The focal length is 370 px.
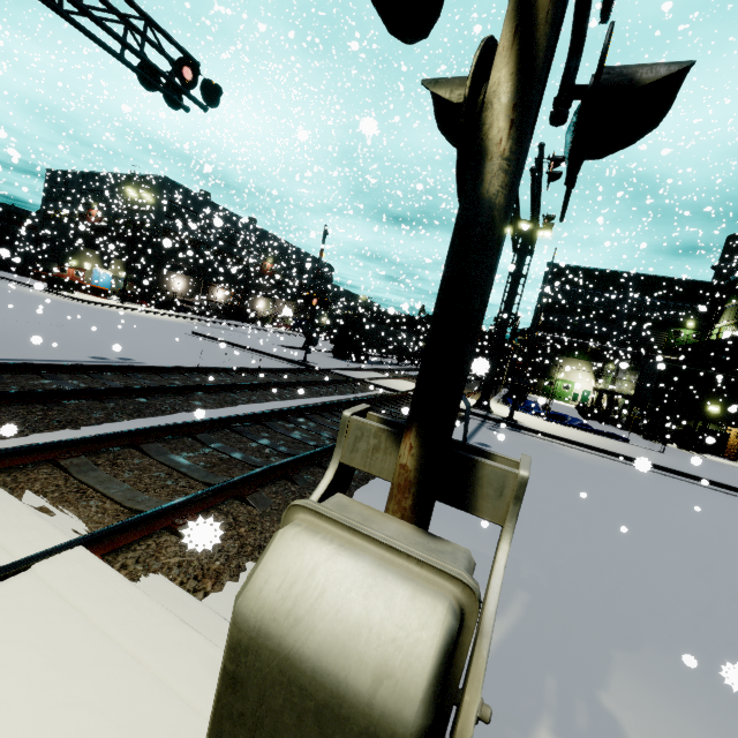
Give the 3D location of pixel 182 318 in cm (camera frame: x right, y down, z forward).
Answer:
(-1831, -493, 3628)

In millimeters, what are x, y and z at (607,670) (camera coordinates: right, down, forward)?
(2235, 2830, 3463)

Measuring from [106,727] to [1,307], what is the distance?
22.3 m

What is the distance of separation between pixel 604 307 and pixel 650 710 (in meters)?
44.8

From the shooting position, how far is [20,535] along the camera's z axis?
304 cm

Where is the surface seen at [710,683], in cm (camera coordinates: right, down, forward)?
(336, 309, 362)

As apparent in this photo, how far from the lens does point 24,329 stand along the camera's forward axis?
13.2m

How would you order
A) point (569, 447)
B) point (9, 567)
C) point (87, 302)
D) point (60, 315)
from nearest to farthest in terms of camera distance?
point (9, 567) < point (569, 447) < point (60, 315) < point (87, 302)

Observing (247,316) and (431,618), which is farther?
(247,316)

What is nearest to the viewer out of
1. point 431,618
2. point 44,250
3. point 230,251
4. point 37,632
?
point 431,618

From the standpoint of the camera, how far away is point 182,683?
220cm

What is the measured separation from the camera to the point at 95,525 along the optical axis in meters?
3.71

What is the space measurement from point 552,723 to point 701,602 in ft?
13.2

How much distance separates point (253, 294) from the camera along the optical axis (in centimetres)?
6053

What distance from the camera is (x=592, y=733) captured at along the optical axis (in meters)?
2.79

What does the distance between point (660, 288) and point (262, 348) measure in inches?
1588

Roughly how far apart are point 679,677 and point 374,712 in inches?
184

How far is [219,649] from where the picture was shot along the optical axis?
2.46 m

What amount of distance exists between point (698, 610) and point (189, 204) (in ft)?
182

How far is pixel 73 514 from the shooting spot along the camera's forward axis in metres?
3.79

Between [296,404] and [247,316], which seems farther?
[247,316]

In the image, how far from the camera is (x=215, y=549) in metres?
3.79
